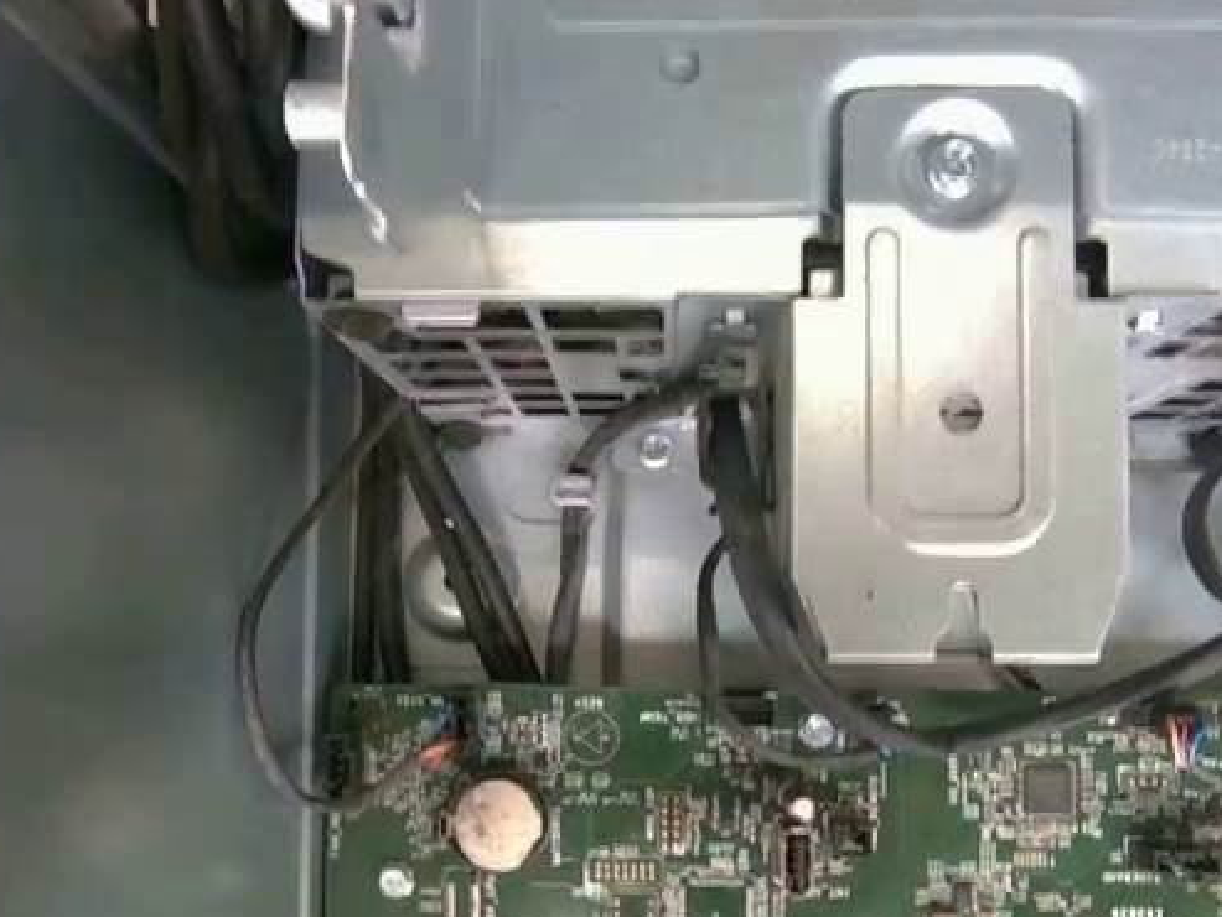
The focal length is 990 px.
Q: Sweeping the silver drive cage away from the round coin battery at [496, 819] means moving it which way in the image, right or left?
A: right
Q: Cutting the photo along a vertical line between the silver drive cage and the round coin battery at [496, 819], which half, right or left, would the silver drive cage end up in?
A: right
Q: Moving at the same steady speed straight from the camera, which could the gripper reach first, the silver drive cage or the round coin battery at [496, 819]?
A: the silver drive cage
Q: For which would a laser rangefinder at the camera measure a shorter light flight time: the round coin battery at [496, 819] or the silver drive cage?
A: the silver drive cage
